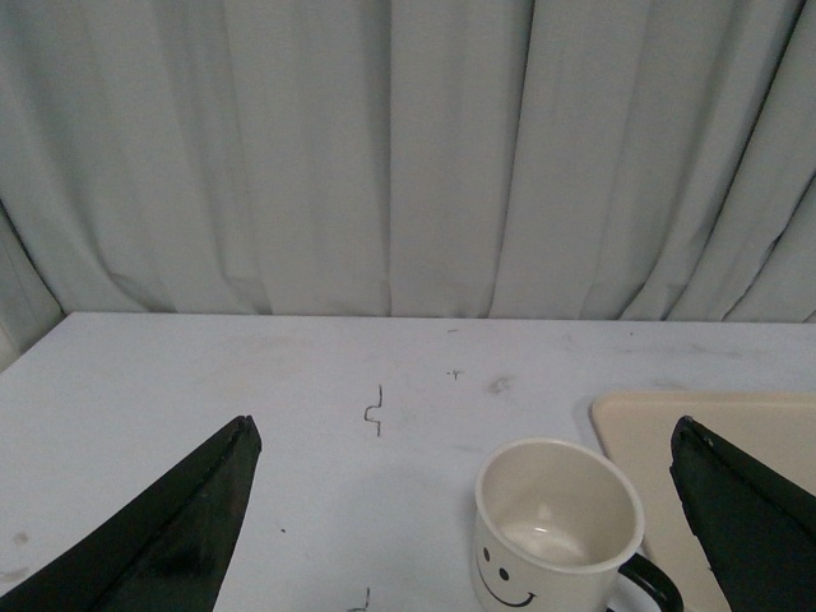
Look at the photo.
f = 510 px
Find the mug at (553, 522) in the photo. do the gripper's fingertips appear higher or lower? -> higher
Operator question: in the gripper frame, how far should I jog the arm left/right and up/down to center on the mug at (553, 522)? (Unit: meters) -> right: 0.098 meters, down: 0.248 meters
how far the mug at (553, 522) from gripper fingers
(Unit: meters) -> 0.315 meters
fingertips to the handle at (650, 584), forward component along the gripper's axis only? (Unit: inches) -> 3.3 inches
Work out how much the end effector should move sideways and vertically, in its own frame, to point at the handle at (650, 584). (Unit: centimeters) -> right: 12.2 centimeters, down: 19.2 centimeters
